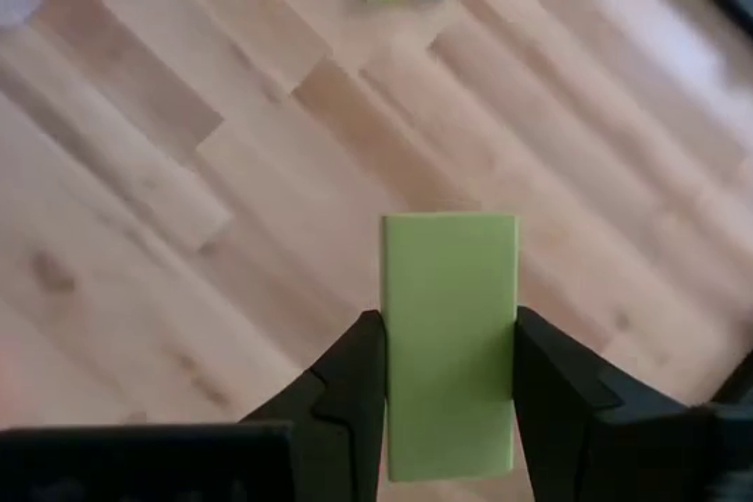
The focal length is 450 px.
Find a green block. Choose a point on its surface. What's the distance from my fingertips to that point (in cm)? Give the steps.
Where the fingertips would meet: pixel (444, 329), depth ≈ 10.9 cm
Green block: pixel (449, 250), depth ≈ 9.5 cm
Ahead = object depth - fingertip depth = 9.5 - 10.9 = -1.4 cm
Right of the fingertips ≈ 0.0 cm
Down from the fingertips ≈ -1.9 cm
Straight-line distance = √(ahead² + right² + down²) = √((-1.4)² + 0.0² + (-1.9)²) = 2.4 cm
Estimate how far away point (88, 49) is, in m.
0.30
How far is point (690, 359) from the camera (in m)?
0.34
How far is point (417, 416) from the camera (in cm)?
9.8
